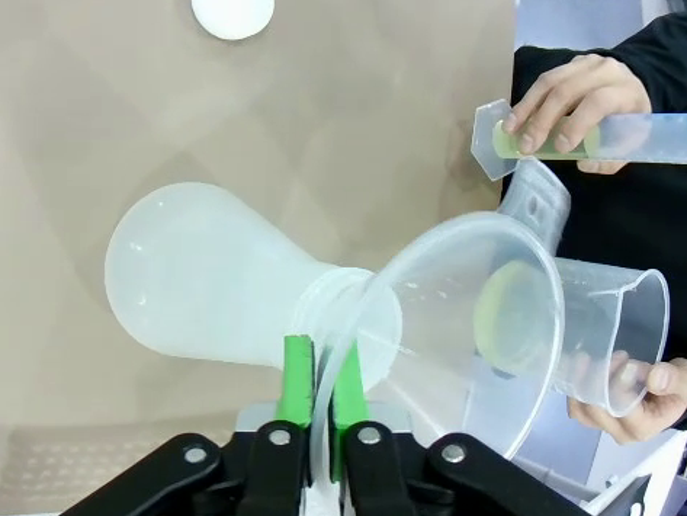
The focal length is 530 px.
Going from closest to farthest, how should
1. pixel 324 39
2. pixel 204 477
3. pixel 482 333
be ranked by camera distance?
1. pixel 204 477
2. pixel 482 333
3. pixel 324 39

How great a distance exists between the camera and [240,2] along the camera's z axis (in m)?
0.300

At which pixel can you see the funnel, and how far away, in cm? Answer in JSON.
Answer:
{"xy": [458, 320], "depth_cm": 17.9}

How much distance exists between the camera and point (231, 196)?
328 millimetres

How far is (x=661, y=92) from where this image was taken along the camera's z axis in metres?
0.372

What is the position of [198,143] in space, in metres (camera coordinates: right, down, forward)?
(-0.089, -0.071, 0.309)

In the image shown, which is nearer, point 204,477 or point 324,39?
point 204,477

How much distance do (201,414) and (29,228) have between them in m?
0.167

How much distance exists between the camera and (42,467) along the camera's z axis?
0.887 feet

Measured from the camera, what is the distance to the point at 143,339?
0.999 ft

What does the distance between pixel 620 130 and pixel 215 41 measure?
0.272 m

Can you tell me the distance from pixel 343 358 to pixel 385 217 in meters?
0.294

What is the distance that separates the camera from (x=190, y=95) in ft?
0.988

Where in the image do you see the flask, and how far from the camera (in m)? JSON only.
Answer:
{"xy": [196, 291], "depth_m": 0.322}

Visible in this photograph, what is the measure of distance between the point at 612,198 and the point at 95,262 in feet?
1.575

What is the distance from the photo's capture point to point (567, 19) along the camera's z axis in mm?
2148

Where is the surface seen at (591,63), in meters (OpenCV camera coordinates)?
(0.183, -0.138, 0.334)

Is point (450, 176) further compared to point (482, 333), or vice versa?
point (450, 176)

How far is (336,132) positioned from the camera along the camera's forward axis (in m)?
0.372
